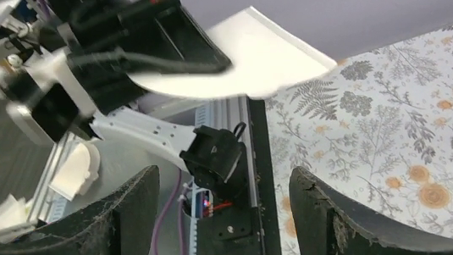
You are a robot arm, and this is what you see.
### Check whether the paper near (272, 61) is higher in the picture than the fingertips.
Yes.

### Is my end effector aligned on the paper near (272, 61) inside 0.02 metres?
No.

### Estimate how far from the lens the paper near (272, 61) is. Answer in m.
0.22 metres.

